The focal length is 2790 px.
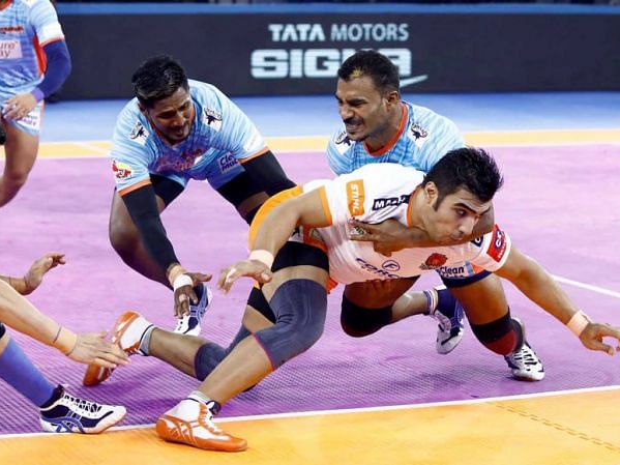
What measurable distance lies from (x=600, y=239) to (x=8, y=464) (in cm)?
1100

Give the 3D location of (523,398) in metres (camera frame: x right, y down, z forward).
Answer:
(1.05, 0.82, 13.72)

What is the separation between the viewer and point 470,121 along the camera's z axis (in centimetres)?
3643

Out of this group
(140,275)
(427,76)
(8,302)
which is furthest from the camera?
(427,76)

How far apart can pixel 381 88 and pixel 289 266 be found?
134 cm

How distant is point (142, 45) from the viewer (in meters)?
38.7

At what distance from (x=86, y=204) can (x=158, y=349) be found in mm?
11087

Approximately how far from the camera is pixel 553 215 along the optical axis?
2387 centimetres

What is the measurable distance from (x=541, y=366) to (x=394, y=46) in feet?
88.4

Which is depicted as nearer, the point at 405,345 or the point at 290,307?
the point at 290,307

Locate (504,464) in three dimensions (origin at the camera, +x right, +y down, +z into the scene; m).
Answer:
(0.82, 0.98, 11.74)

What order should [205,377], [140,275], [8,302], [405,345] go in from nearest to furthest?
[8,302], [205,377], [405,345], [140,275]

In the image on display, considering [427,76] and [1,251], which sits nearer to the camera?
[1,251]

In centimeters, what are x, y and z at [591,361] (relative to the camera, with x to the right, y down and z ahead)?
(153, 70, 1515)

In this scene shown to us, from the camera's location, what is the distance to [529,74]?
4341cm

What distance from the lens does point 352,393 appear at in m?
13.8

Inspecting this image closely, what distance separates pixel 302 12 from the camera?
40032 millimetres

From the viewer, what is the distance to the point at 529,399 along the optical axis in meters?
13.7

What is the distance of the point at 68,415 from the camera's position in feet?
40.3

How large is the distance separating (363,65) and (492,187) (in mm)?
2333

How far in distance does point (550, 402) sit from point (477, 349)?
207 cm

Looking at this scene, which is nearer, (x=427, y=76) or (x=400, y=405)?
(x=400, y=405)

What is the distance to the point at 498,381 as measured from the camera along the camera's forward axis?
565 inches
